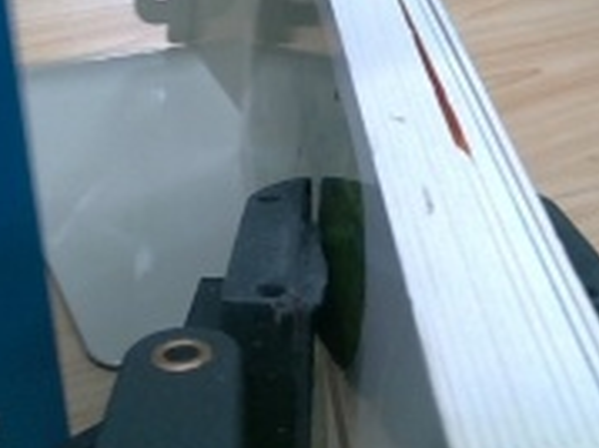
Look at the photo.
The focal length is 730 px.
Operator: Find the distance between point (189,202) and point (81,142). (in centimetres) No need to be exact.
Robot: 5
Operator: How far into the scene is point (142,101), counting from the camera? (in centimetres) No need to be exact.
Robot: 27
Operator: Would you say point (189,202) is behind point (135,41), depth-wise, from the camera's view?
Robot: No
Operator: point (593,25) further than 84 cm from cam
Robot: No
